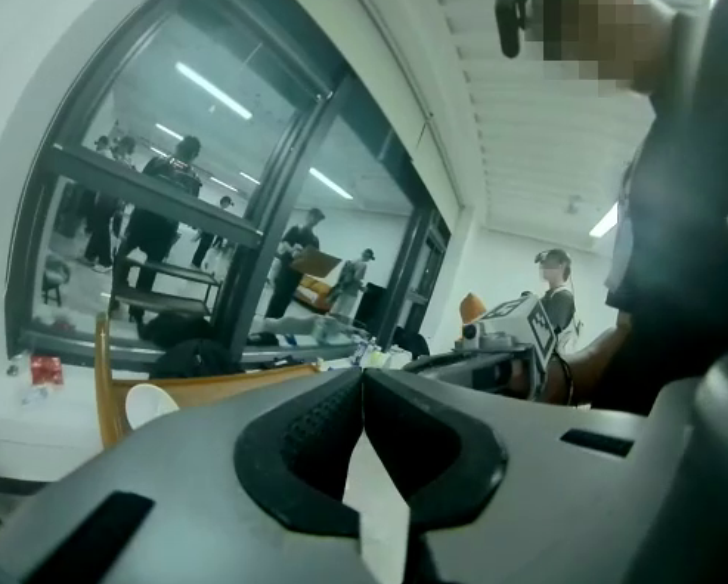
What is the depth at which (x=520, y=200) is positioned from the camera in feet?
8.99

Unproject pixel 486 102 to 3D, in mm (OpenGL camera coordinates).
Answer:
(1163, 1706, -1475)

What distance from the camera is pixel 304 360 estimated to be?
148.6 centimetres

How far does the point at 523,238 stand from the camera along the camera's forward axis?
11.153 ft

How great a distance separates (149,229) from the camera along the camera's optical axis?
0.70 m

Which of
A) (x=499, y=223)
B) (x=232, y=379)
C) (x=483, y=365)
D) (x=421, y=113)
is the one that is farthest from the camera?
(x=499, y=223)

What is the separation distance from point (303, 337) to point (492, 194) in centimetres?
327.2

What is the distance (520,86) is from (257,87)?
2.01 meters

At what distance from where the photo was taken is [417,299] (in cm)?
284.4

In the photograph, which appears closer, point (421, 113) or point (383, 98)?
point (383, 98)

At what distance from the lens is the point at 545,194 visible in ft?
7.66

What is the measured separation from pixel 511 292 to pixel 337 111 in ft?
12.14

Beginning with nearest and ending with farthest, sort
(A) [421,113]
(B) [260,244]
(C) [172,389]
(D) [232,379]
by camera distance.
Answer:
1. (C) [172,389]
2. (D) [232,379]
3. (B) [260,244]
4. (A) [421,113]

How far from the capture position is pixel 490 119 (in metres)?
1.65

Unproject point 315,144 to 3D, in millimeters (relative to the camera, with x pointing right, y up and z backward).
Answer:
(-231, 699, -904)

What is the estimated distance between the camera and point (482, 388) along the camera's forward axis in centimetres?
18.9

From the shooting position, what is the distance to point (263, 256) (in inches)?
35.89

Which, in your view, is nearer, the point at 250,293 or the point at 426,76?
the point at 250,293

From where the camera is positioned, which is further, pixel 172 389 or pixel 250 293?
pixel 250 293

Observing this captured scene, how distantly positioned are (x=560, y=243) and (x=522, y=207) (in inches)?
44.21

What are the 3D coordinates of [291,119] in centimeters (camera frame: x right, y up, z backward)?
(-35.7, 84.4, -86.9)

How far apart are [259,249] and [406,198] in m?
1.84

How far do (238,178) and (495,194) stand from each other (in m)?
3.44
